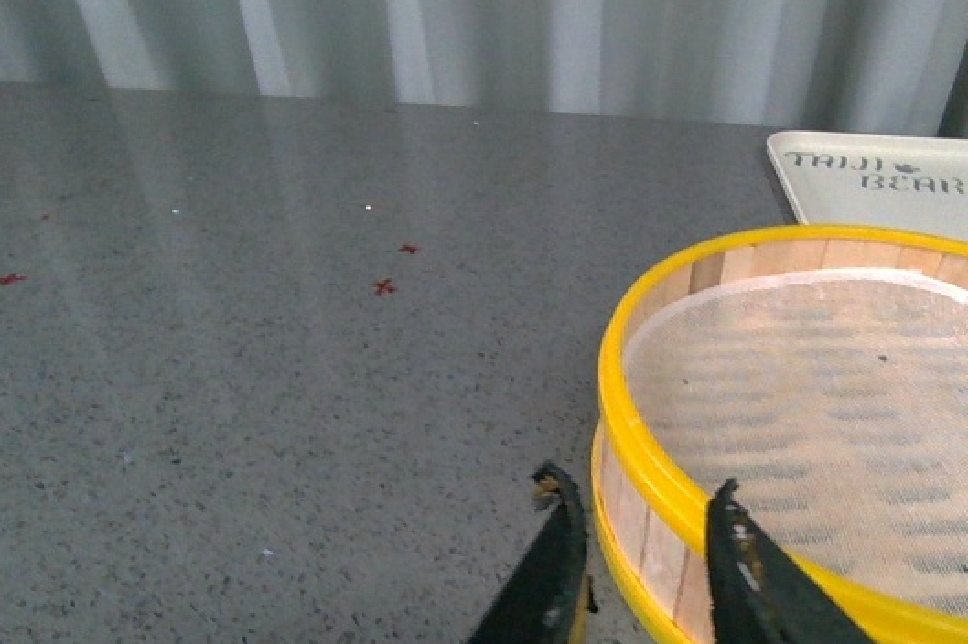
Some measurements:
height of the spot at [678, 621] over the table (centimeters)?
1.7
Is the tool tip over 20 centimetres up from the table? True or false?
False.
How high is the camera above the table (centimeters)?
19.9
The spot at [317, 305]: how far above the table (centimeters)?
0.0
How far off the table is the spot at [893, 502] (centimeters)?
2.6
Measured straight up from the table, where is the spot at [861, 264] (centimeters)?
4.9
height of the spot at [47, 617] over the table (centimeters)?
0.0
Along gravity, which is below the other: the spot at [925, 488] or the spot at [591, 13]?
spot at [925, 488]
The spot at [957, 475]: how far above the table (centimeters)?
2.7
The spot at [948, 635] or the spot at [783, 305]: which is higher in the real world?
spot at [948, 635]
